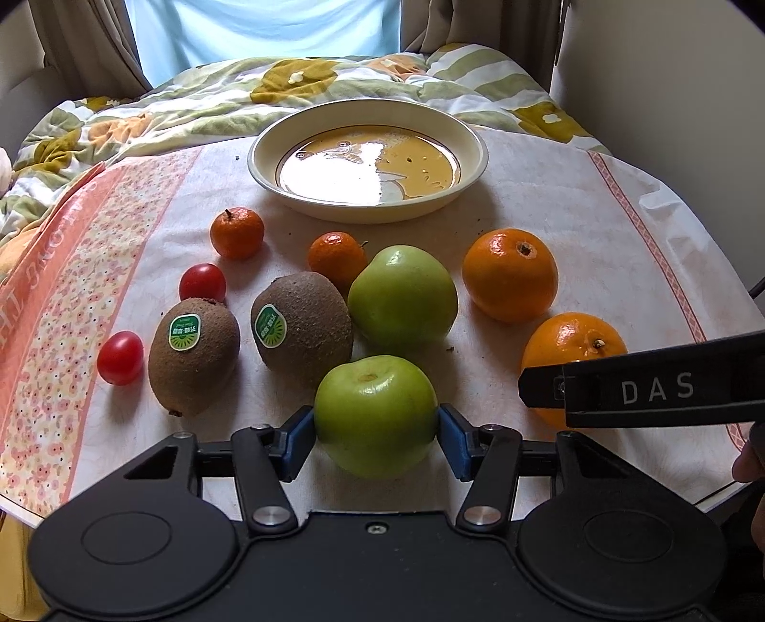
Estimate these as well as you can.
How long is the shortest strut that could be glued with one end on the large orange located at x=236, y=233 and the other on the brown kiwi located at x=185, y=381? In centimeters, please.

5.7cm

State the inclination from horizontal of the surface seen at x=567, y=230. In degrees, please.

0°

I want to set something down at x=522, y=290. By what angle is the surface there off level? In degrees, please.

54°

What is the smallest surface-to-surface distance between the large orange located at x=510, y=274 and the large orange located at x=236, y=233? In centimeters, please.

13.4cm

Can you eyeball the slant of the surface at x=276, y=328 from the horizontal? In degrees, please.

34°

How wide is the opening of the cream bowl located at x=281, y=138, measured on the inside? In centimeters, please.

19.4cm

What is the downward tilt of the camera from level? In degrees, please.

55°

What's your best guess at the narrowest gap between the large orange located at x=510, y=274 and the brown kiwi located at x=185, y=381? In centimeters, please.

12.8cm

